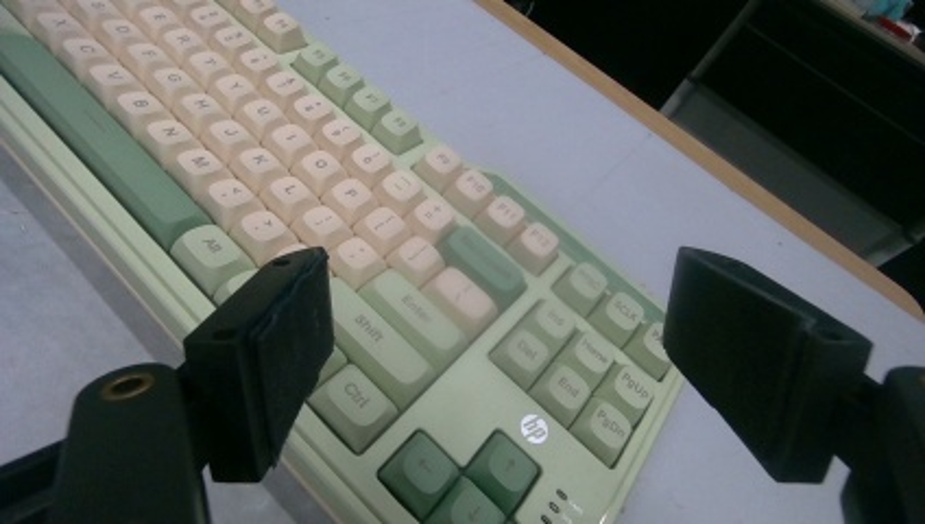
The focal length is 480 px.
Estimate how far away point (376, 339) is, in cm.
15.7
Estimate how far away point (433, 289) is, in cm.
17.9
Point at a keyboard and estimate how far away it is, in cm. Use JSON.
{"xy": [219, 149], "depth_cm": 18.7}
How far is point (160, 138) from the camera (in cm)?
17.7
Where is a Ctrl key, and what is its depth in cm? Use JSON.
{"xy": [347, 400], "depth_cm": 14.2}
